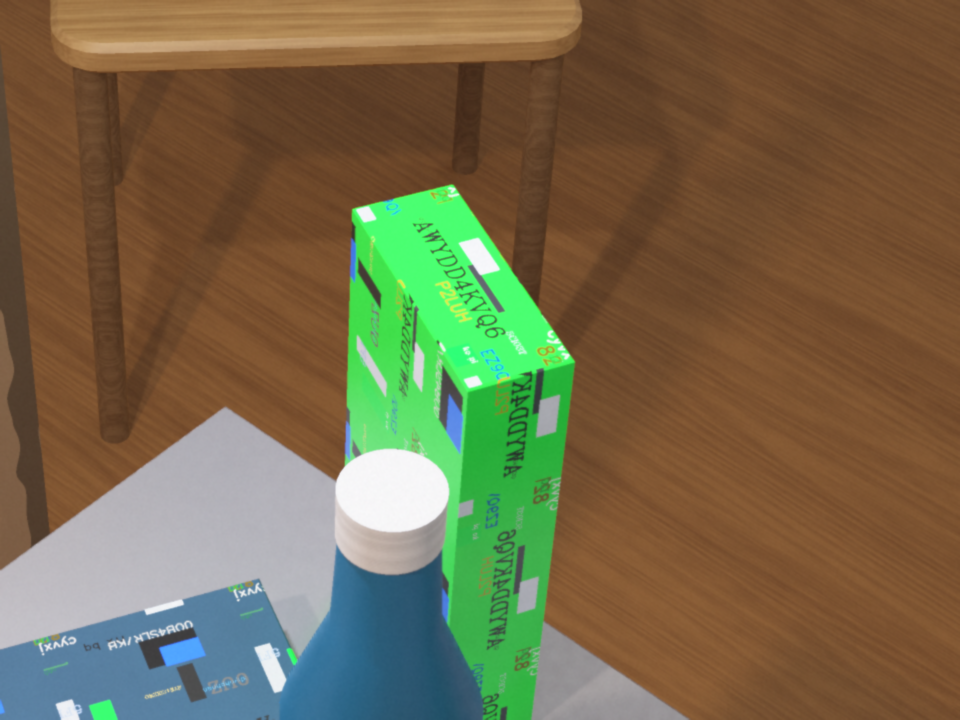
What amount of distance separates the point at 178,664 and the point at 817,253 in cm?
169.1

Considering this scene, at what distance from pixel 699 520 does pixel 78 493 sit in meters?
0.57

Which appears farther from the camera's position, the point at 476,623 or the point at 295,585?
the point at 295,585

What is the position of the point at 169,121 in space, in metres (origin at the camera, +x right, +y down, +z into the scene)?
(-0.340, -0.261, 2.529)

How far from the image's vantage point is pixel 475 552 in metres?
0.76

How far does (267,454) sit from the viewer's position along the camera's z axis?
941 mm

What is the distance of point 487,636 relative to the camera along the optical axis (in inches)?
31.42

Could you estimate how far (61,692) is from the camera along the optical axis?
809mm

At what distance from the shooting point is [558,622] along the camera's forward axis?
6.709 feet

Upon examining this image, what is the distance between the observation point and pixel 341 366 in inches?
89.18

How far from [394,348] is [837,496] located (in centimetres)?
146.7

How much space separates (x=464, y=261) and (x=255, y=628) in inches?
6.77

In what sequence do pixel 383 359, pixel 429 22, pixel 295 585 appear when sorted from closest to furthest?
pixel 383 359, pixel 295 585, pixel 429 22

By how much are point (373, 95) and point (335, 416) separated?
51.0 centimetres

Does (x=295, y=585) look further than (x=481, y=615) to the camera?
Yes

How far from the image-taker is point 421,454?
765 millimetres

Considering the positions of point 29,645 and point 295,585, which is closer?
point 29,645

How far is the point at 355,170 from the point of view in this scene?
2.49 metres

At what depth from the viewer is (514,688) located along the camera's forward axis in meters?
0.83

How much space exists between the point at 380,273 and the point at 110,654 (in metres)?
0.18

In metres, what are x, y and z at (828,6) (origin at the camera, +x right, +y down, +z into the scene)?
(0.417, -0.423, 2.766)

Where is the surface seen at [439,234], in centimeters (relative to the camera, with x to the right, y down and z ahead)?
(-1.3, -4.1, 76.0)

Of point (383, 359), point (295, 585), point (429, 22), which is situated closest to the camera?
point (383, 359)
